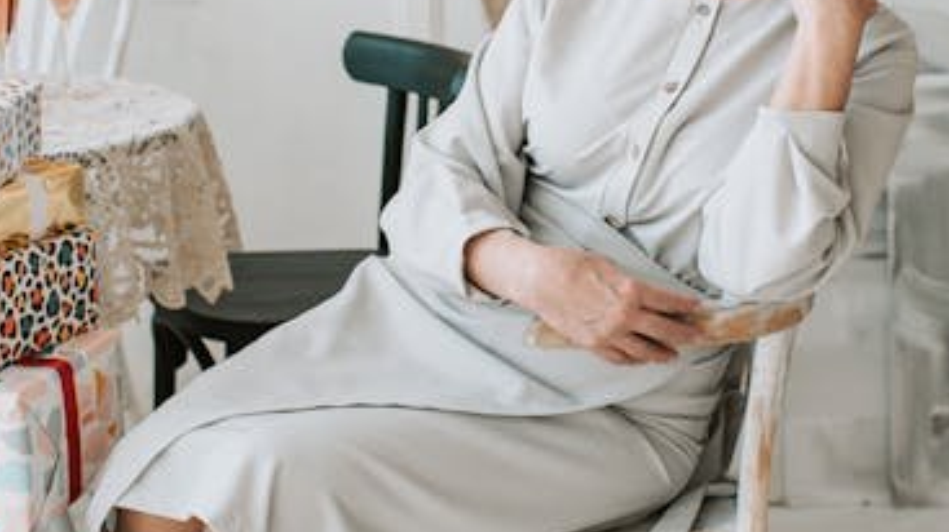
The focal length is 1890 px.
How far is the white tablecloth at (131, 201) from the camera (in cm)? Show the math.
Opposite edges: (101, 82), (179, 305)
Actual size: about 29.4 cm
Size in the image = sqrt((179 - 101)^2 + (305 - 82)^2) = 236 px
Depth = focal length * actual size / size in the image = 1890 * 29.4 / 236 = 235.4 cm
